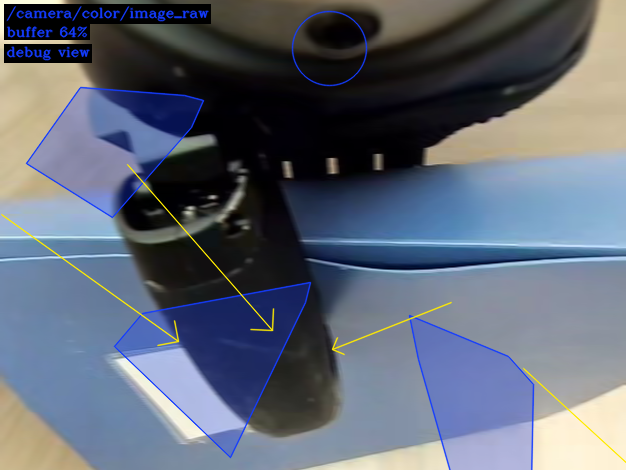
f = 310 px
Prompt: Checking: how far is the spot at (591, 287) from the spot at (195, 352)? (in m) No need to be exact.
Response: The actual distance between the spot at (591, 287) and the spot at (195, 352) is close to 0.10m.

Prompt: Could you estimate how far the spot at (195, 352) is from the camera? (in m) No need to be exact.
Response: The distance from the camera to the spot at (195, 352) comes out to 0.06m.

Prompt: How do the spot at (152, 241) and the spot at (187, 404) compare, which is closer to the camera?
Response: Of the spot at (152, 241) and the spot at (187, 404), the one in front from the camera's view is the spot at (152, 241).

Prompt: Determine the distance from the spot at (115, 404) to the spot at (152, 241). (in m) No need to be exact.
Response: The spot at (115, 404) and the spot at (152, 241) are 0.10m apart.

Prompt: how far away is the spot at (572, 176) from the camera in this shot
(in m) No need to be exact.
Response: From the lens, the spot at (572, 176) is about 0.07m away.

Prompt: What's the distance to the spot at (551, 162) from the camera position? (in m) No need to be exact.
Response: The spot at (551, 162) is at a depth of 0.07m.

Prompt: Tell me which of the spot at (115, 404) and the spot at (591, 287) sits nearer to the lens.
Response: For the spot at (115, 404) versus the spot at (591, 287), closer to the camera is the spot at (591, 287).

